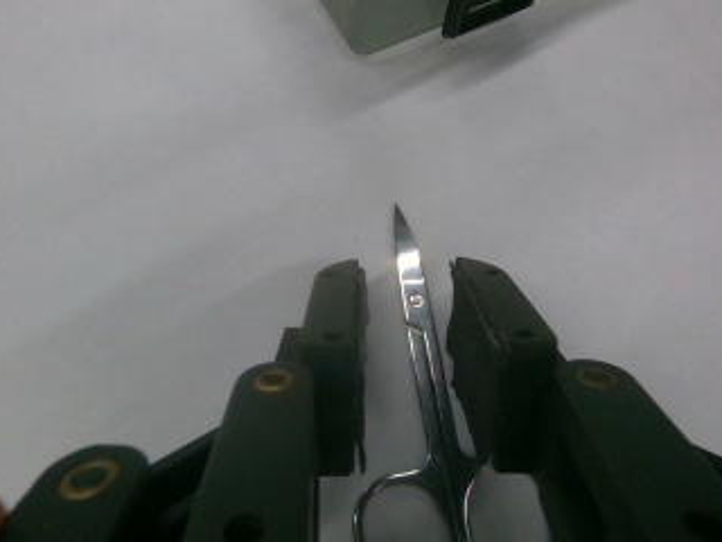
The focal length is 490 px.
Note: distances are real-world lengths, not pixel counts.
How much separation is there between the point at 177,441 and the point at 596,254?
0.107m

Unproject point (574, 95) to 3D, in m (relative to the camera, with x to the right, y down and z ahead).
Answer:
(0.059, -0.048, 0.135)

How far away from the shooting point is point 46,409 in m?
0.106

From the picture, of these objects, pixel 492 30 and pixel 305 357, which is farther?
pixel 492 30

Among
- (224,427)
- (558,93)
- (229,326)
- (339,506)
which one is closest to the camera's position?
(224,427)

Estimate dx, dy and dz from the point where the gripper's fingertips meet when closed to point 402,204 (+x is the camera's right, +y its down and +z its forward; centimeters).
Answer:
(0.1, -2.4, 1.0)

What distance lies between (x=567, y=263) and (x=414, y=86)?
0.204ft

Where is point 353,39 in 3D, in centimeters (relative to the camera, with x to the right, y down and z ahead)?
(-0.2, -6.2, 13.0)

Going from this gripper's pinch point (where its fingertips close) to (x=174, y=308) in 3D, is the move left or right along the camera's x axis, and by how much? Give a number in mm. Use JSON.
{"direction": "left", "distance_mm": 52}

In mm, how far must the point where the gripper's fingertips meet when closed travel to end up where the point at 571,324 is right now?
41

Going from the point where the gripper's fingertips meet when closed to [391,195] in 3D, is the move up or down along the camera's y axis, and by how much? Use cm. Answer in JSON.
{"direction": "up", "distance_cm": 2.7}

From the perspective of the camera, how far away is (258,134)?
12.8cm

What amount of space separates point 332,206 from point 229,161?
0.097 ft

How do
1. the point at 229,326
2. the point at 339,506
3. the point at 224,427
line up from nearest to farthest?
the point at 224,427, the point at 339,506, the point at 229,326

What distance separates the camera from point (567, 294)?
117 mm

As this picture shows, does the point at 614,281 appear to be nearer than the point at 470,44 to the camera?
Yes

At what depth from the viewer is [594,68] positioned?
13.8cm

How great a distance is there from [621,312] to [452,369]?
0.155ft

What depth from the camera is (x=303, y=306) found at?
114 millimetres

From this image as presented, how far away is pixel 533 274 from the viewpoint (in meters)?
0.118

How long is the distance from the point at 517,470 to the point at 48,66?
0.152 meters

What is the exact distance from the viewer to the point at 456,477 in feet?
0.296

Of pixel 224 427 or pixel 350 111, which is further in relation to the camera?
pixel 350 111

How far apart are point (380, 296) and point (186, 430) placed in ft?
0.169

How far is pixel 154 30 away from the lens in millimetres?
138

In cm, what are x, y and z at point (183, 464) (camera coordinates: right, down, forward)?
(-2.3, 2.5, 6.3)

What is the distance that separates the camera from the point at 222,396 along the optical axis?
0.108 meters
